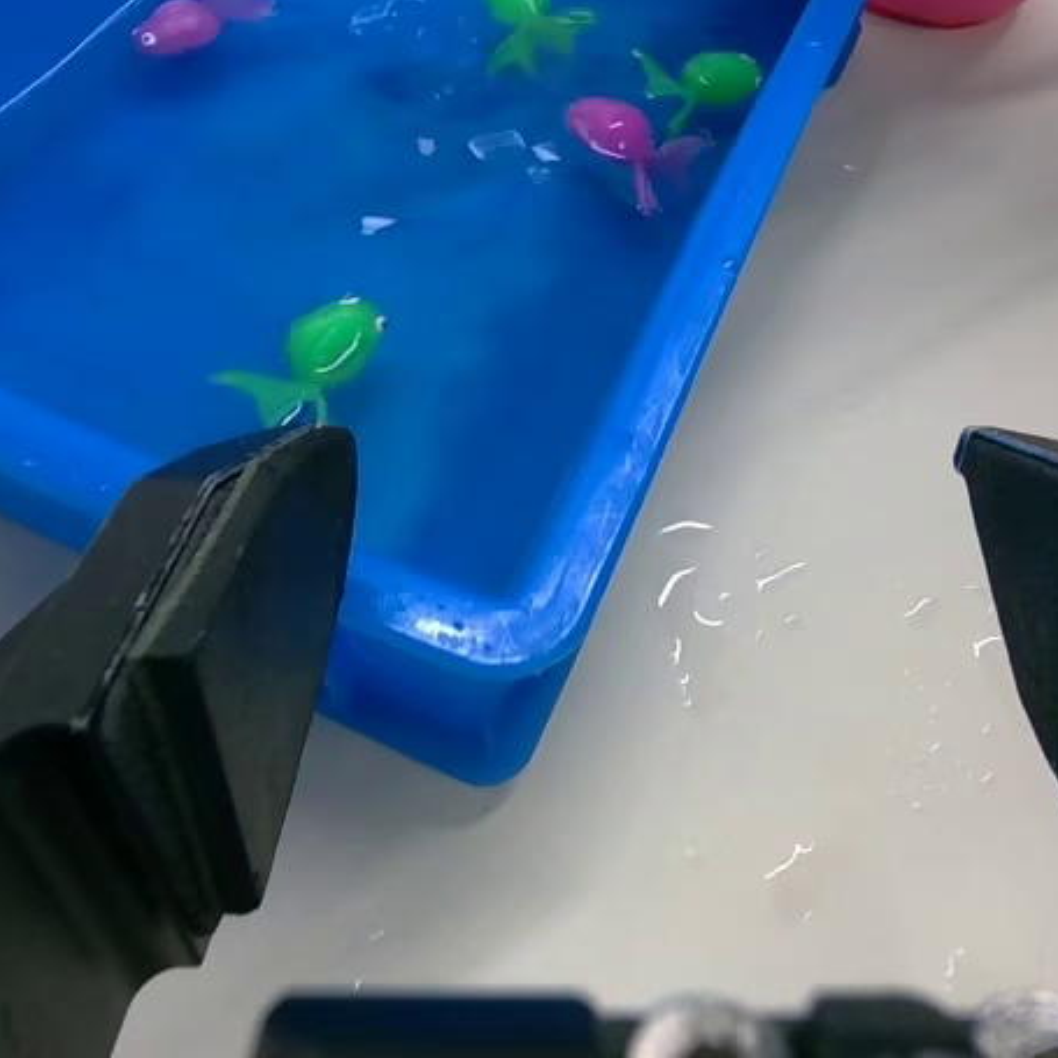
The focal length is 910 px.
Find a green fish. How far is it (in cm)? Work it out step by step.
Pixel: (333, 342)
Edge pixels: (258, 406), (385, 321)
Apparent size = sqrt((385 - 258)**2 + (406 - 321)**2) = 153 px
True size ~ 3.5 cm
Depth = focal length * true size / apparent size = 910 * 3.5 / 153 = 20.8 cm
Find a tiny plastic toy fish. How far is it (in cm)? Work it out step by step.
Pixel: (719, 80)
Edge pixels: (647, 95), (734, 51)
Apparent size = sqrt((734 - 647)**2 + (95 - 51)**2) = 97 px
True size ~ 2.9 cm
Depth = focal length * true size / apparent size = 910 * 2.9 / 97 = 27.2 cm
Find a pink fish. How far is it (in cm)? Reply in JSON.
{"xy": [182, 24], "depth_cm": 23.8}
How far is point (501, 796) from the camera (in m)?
0.180
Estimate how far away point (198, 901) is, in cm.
6.4
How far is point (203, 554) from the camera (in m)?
0.064
